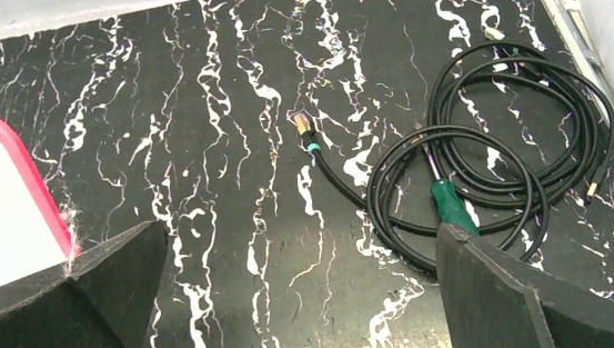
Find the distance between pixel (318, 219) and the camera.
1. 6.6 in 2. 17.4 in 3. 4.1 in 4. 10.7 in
2.
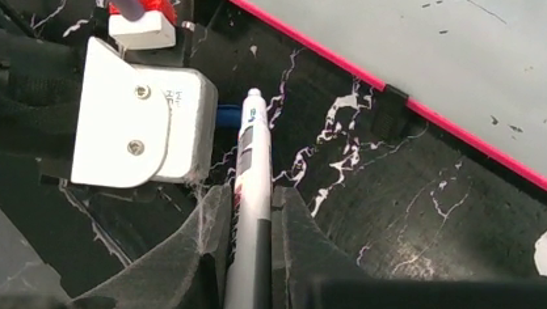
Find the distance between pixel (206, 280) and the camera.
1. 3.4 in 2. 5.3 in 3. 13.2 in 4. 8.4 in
1.
